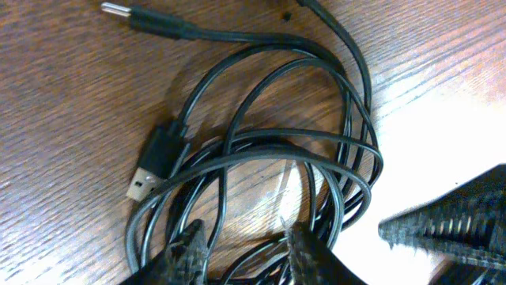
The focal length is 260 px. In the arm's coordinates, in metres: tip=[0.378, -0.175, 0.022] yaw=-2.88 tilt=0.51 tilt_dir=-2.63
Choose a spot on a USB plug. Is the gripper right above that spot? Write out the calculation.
USB plug: at (166, 150)
Spot straight below the gripper: (220, 195)
Offset right in the image ≈ -0.022 m
Offset up in the image ≈ 0.027 m
Image right, in the arm's axes = (cos(yaw), sin(yaw)) = (cos(-2.88), sin(-2.88)) = (-0.966, -0.259)
Image up, in the arm's axes = (-sin(yaw), cos(yaw)) = (0.259, -0.966)
Move = offset right × image right + offset up × image up = -0.022 × (-0.966, -0.259) + 0.027 × (0.259, -0.966) = (0.028, -0.020) m
Goal = tip + move = (0.378, -0.175) + (0.028, -0.020) = (0.406, -0.195) m
Distance to move = √(0.028² + (-0.020)²) = 0.034 m
Lined up (within 0.02 m)? 0.034 ≥ 0.02, so no
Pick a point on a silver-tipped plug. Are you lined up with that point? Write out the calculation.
Silver-tipped plug: at (122, 12)
Spot straight below the gripper: (220, 195)
Offset right in the image ≈ -0.031 m
Offset up in the image ≈ 0.076 m
Image right, in the arm's axes = (cos(yaw), sin(yaw)) = (cos(-2.88), sin(-2.88)) = (-0.966, -0.259)
Image up, in the arm's axes = (-sin(yaw), cos(yaw)) = (0.259, -0.966)
Move = offset right × image right + offset up × image up = -0.031 × (-0.966, -0.259) + 0.076 × (0.259, -0.966) = (0.050, -0.065) m
Goal = tip + move = (0.378, -0.175) + (0.050, -0.065) = (0.428, -0.240) m
Distance to move = √(0.050² + (-0.065)²) = 0.082 m
Lined up (within 0.02 m)? 0.082 ≥ 0.02, so no
